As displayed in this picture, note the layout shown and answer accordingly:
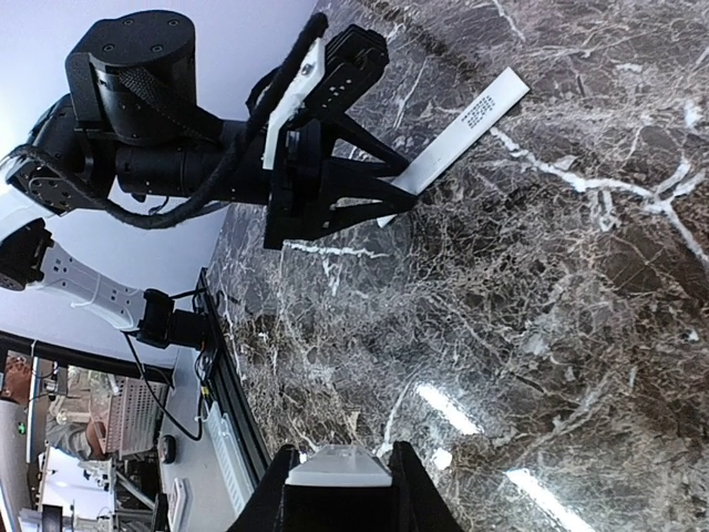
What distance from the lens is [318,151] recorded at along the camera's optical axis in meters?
0.223

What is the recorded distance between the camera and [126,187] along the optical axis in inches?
8.70

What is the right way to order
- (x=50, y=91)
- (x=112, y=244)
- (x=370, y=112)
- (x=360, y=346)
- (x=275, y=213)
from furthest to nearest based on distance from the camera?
(x=112, y=244) → (x=50, y=91) → (x=370, y=112) → (x=360, y=346) → (x=275, y=213)

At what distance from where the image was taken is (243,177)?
0.740ft

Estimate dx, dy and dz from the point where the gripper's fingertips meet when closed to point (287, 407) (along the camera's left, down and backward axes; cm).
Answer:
(5.5, 8.4, -25.6)

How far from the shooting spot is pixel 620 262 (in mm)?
139

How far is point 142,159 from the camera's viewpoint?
0.684ft

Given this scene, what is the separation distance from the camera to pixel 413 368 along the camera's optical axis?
0.761ft

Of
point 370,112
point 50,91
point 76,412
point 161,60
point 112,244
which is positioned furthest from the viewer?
point 76,412

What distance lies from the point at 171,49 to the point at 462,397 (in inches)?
9.23

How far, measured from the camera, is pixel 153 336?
552mm

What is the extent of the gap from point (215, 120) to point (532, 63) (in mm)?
205

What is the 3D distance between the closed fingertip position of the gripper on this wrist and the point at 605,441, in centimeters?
11.7

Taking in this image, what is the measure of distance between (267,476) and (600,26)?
10.53 inches

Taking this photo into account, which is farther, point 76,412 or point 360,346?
point 76,412

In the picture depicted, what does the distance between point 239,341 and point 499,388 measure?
1.303ft

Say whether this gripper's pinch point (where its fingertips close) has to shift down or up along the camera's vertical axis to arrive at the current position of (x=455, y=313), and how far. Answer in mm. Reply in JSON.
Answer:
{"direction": "up", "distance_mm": 25}

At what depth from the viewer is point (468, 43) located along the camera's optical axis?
0.256m

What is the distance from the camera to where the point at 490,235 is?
207 mm

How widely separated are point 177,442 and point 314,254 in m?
0.587

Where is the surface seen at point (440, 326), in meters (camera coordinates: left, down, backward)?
(-0.058, 0.036, -0.222)

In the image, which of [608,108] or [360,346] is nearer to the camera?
[608,108]

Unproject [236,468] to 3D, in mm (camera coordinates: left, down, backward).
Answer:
(133, 249, -414)

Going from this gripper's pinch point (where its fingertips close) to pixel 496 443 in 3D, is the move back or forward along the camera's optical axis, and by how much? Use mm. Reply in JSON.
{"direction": "forward", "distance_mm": 75}

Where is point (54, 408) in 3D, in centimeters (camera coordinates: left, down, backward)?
(105.8, 51.6, -104.4)

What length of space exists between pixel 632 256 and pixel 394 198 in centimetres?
15.6

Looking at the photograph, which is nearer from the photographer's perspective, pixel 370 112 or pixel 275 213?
pixel 275 213
